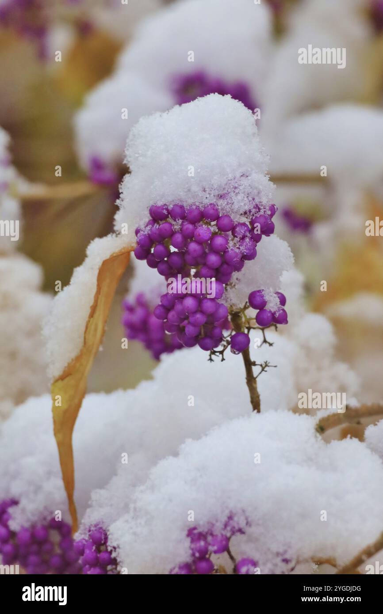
The snow-covered berry cluster at <199, 261> is at a depth of 7.0 inches.
Judging by eye, the brown stem at <247, 365> is 7.5 inches from the camera.
The range from the camera to the yellow withered leaf at <80, 369> is 7.8 inches.
